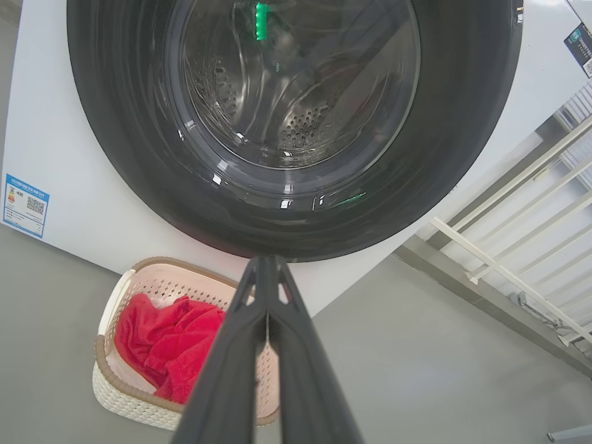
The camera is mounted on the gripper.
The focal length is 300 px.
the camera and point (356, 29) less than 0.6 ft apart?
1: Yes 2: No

2

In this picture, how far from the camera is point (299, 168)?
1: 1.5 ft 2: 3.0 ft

1

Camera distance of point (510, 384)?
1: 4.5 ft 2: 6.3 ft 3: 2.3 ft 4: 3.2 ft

1

